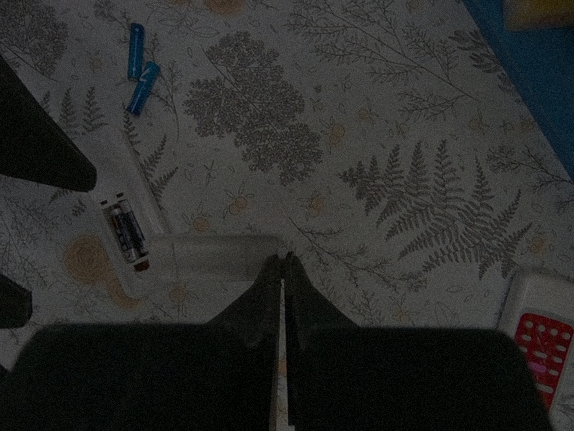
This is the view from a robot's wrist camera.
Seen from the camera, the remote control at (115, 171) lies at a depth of 0.263 meters.
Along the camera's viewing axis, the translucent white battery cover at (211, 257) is 0.148 meters out.
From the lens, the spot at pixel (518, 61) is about 0.264 meters away.
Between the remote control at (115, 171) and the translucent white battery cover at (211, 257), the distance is 0.159 meters.
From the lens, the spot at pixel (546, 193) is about 0.276 meters away.
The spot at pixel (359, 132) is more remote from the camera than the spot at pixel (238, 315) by 0.193 meters.
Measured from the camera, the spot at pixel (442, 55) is 0.277 meters away.
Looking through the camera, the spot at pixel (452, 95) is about 0.277 meters away.
